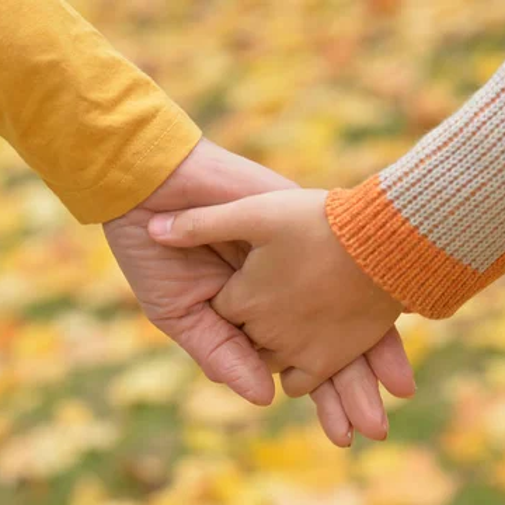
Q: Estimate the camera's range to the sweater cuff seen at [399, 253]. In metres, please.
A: 0.748 metres.
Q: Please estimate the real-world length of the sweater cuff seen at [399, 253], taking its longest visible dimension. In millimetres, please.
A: 80 millimetres.
